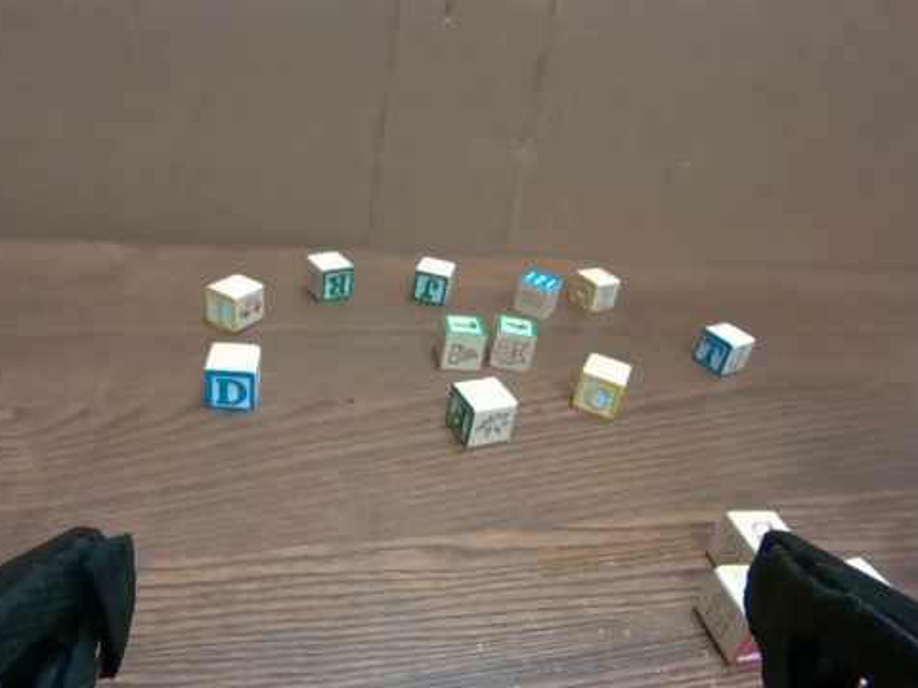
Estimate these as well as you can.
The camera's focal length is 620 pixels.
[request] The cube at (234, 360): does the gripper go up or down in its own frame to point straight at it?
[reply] down
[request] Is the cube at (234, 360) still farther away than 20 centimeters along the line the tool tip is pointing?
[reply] yep
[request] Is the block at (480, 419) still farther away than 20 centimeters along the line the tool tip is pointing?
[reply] yep
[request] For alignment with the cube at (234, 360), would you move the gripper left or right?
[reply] left
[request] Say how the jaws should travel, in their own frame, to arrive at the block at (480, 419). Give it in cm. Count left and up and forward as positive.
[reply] [-3.9, -13.2, 24.6]
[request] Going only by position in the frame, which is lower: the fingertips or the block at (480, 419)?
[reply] the fingertips
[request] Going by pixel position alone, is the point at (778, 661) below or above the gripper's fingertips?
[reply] below
